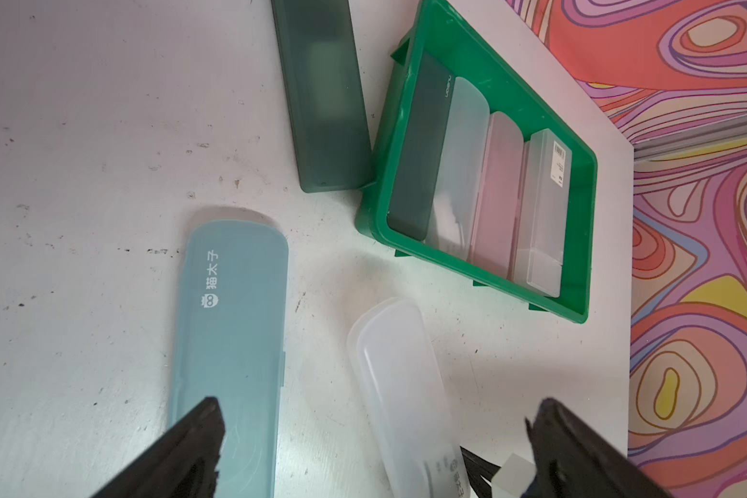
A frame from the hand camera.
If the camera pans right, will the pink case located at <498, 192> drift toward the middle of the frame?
yes
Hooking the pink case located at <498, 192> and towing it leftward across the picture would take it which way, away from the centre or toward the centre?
toward the centre
